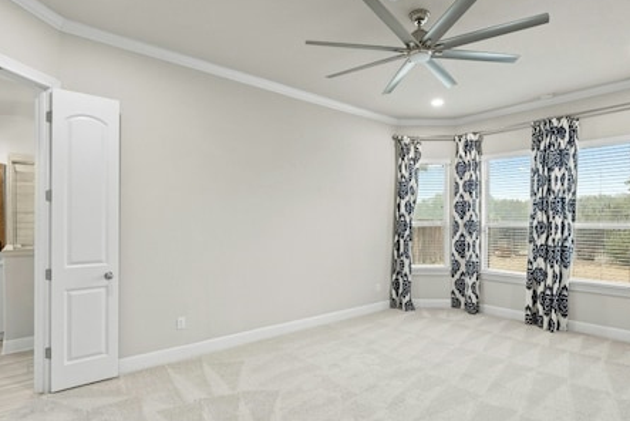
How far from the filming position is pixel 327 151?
5.36 meters

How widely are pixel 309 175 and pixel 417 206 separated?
2.02 m

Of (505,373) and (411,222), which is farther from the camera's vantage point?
(411,222)

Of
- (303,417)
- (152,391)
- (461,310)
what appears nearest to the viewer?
(303,417)

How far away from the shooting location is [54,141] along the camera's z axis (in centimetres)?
340

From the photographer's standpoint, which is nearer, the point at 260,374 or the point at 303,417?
the point at 303,417

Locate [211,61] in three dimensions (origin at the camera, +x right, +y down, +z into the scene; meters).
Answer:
(-1.03, -1.51, 4.22)

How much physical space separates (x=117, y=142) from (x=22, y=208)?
106 inches

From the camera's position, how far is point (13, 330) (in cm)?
460

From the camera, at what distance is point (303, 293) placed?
5063mm

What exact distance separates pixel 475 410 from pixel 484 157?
385cm

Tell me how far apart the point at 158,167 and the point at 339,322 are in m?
2.93

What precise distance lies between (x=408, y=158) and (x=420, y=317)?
2339mm

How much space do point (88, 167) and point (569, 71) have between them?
15.5 feet

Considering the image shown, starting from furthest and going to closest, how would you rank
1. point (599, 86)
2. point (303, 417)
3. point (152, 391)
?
point (599, 86)
point (152, 391)
point (303, 417)

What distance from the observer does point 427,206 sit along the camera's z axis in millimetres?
6173

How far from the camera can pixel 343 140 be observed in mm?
5538

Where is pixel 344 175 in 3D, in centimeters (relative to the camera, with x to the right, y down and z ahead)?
(44, -48, 554)

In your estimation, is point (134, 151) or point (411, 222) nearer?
point (134, 151)

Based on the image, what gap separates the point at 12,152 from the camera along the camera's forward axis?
5.49 m

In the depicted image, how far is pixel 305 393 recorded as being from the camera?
10.6 ft

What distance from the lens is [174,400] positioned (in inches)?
126

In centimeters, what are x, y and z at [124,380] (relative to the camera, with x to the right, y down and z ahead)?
(-161, 146, 360)
